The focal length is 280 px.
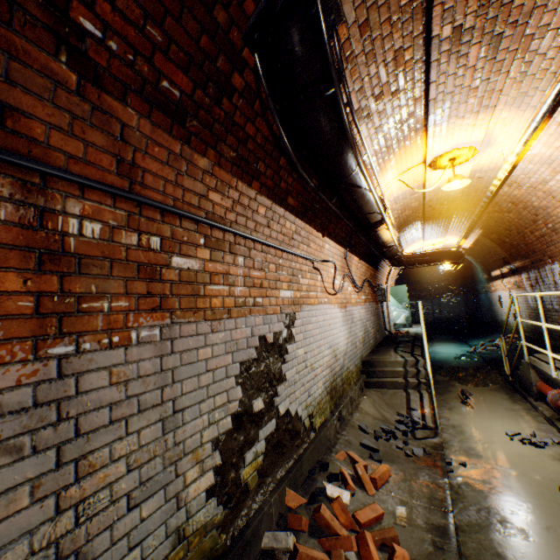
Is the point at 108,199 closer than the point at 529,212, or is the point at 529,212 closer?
the point at 108,199

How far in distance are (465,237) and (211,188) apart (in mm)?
12118

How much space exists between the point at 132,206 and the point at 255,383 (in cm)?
180

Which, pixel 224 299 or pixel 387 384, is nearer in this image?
pixel 224 299

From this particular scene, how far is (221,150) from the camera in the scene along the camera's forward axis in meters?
2.17

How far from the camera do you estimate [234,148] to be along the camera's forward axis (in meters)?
2.29

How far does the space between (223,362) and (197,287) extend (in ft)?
2.12

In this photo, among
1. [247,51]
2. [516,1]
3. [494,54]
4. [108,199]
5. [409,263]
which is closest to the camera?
[108,199]

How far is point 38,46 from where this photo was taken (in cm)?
116

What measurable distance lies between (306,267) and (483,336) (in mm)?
13928

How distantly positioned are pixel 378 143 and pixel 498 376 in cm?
699

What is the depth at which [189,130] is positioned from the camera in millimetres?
1882

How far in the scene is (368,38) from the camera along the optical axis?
256 cm

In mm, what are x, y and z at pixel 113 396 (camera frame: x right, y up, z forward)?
(-848, -594, 1424)

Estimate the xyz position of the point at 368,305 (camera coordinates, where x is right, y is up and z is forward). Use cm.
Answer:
(271, -79, 854)

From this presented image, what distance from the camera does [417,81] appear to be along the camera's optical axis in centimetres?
330

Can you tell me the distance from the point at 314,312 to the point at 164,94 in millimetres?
3235

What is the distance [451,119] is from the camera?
391 cm

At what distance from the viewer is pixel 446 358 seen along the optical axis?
10.7 m

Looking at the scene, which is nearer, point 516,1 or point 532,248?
point 516,1

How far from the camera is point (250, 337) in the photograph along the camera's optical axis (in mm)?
2580

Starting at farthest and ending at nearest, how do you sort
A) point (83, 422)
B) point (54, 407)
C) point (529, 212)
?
point (529, 212)
point (83, 422)
point (54, 407)

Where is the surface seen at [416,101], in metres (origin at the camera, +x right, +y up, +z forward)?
(1.75, 2.30, 3.61)
